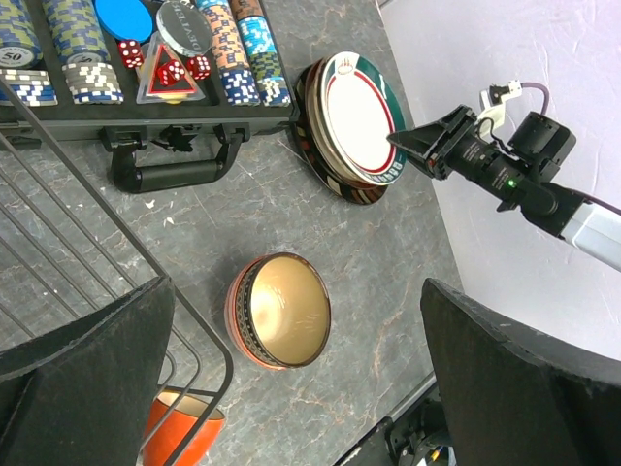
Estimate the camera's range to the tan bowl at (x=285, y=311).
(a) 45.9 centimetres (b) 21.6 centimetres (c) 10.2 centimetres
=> (a)
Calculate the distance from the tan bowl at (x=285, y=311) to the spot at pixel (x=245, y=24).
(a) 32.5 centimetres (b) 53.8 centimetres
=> (a)
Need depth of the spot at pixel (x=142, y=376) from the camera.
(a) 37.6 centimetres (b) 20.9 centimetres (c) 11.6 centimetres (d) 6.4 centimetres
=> (c)
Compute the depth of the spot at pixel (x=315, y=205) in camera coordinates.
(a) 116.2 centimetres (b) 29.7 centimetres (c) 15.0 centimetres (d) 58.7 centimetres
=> (d)
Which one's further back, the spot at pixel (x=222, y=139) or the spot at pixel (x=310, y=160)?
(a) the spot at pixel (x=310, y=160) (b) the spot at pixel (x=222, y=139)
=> (a)
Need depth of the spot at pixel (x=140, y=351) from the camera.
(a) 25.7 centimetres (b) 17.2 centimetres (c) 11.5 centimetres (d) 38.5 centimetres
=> (c)
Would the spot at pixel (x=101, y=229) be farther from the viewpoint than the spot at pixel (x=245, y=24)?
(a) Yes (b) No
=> (b)
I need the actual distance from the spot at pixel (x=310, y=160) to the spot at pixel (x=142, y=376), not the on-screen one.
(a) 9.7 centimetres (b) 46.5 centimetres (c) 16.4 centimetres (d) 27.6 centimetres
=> (b)
